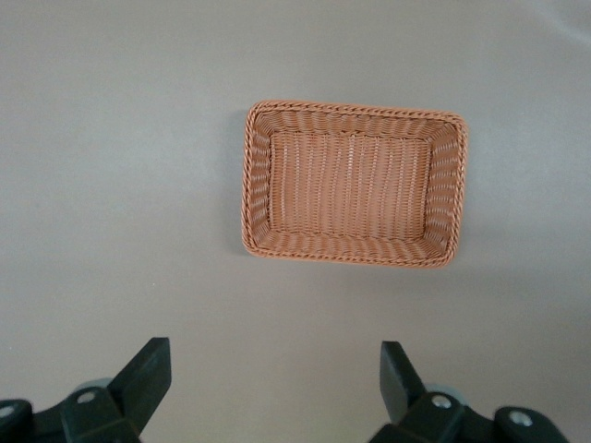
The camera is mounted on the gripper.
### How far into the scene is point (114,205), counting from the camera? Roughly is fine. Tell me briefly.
About 25 inches.

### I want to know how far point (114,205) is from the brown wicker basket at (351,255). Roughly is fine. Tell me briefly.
That's roughly 17 inches.

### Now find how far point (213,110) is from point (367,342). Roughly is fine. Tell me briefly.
Roughly 19 inches.

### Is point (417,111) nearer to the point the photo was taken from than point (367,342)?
yes

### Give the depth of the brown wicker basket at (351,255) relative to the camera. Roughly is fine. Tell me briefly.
Maybe 23 inches.

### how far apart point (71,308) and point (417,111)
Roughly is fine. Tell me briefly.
Approximately 27 inches.

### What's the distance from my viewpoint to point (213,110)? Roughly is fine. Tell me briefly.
About 24 inches from the camera.

